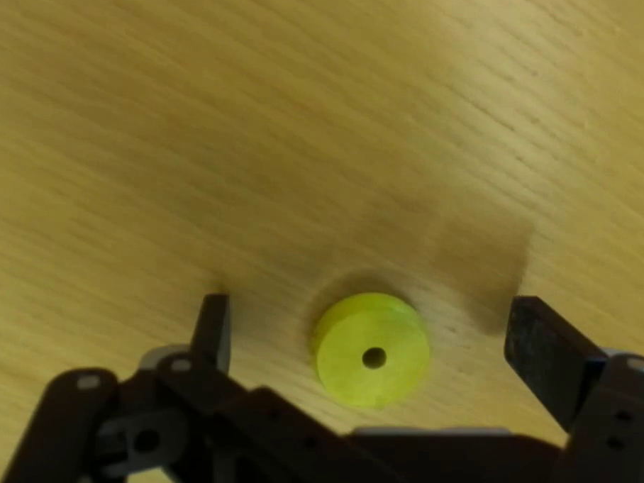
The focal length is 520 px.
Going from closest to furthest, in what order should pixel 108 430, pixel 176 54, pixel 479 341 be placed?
pixel 108 430 → pixel 176 54 → pixel 479 341

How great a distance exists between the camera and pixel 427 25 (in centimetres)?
13.9

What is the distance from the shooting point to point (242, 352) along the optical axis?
0.547 feet

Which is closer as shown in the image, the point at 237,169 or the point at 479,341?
the point at 237,169

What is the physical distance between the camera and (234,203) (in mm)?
149

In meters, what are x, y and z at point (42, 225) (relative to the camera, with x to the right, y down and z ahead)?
(-0.081, -0.005, 0.145)

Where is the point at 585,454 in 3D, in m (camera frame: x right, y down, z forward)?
(0.041, 0.033, 0.085)

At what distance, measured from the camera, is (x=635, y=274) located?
17.2 cm

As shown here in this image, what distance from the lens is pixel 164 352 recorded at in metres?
0.159

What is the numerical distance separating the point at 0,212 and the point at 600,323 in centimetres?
18.8

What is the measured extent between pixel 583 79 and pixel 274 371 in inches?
4.89

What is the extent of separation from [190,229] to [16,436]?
97 millimetres

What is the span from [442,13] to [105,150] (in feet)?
0.319

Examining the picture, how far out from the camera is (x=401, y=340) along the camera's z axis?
0.529ft

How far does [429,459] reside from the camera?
0.091 meters

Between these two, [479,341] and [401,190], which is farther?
[479,341]

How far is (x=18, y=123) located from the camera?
13.4 centimetres
